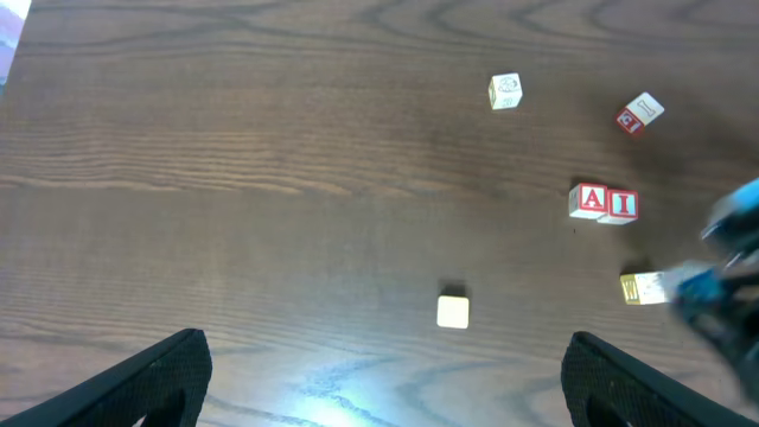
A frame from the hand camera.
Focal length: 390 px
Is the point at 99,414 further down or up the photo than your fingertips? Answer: down
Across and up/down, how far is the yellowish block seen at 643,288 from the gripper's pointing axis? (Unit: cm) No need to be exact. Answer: 26 to the right and 16 down
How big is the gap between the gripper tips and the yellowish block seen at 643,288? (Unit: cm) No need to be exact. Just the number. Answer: 39
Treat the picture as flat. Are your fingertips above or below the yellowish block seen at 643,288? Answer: below
